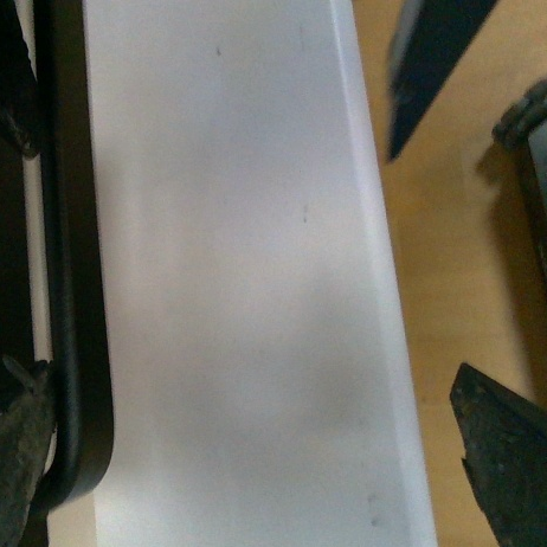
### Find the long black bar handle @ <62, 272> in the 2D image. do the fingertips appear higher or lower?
lower

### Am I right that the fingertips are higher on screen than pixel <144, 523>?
yes

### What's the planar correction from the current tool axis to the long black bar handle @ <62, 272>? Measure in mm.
left 37 mm, up 25 mm

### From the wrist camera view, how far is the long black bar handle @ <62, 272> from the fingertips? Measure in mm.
46 mm

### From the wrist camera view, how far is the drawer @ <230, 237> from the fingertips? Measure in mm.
170 mm

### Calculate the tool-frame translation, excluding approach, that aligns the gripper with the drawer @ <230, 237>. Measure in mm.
right 5 mm, down 37 mm

